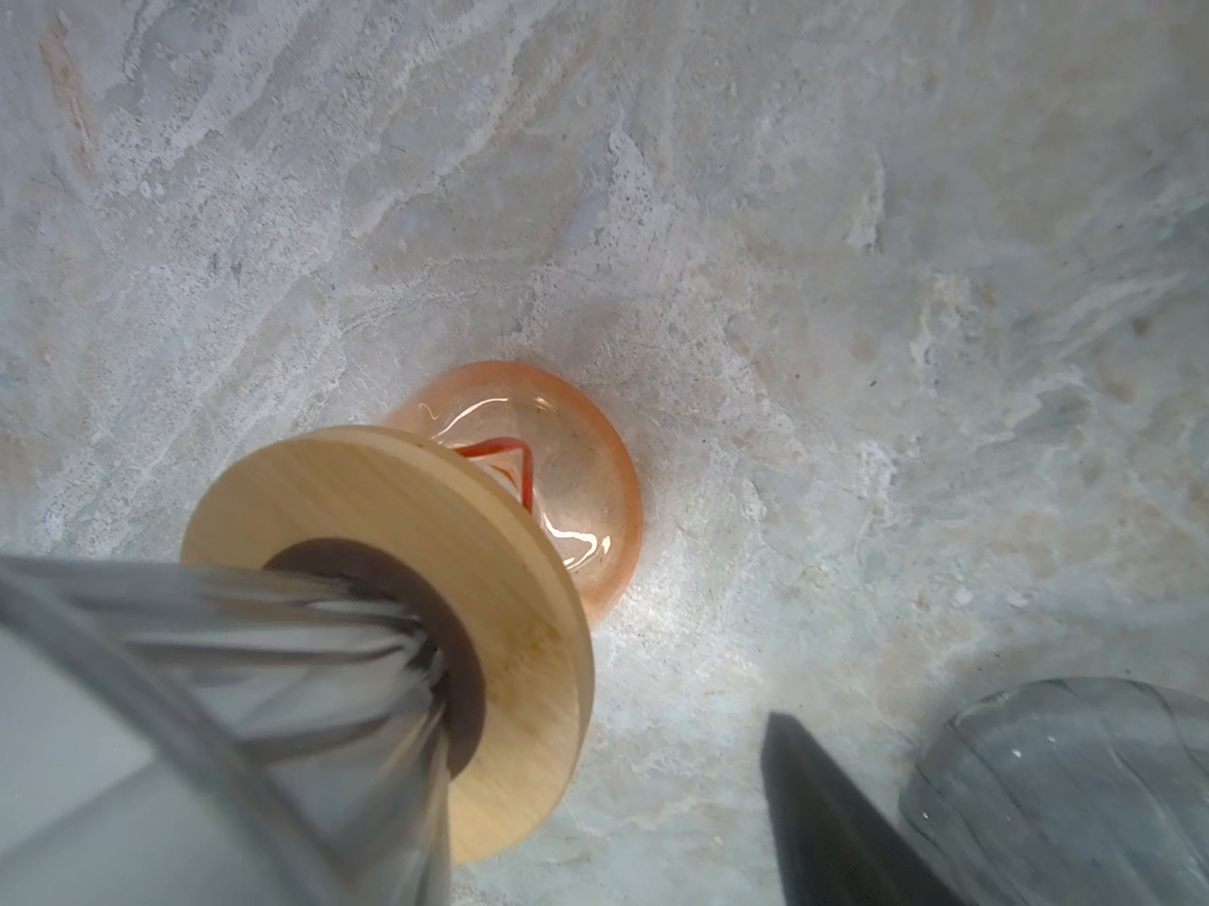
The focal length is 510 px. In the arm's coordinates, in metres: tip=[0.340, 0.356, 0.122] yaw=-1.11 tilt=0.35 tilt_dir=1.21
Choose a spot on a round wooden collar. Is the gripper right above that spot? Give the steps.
Round wooden collar: pixel (358, 501)
Going straight down, the gripper lands at: (603, 699)
Error right in the image ≈ -0.048 m
Error up in the image ≈ 0.040 m
Image right, in the arm's axes = (cos(yaw), sin(yaw)) = (cos(-1.11), sin(-1.11)) = (0.445, -0.896)
Image up, in the arm's axes = (-sin(yaw), cos(yaw)) = (0.896, 0.445)
Move = error right * image right + error up * image up = -0.048 * (0.445, -0.896) + 0.040 * (0.896, 0.445) = (0.014, 0.061) m
Goal = tip + move = (0.340, 0.356) + (0.014, 0.061) = (0.354, 0.417) m
Length of the move = sqrt(0.014^2 + 0.061^2) = 0.063 m
Lined up (within 0.02 m)? 0.063 >= 0.02, so no
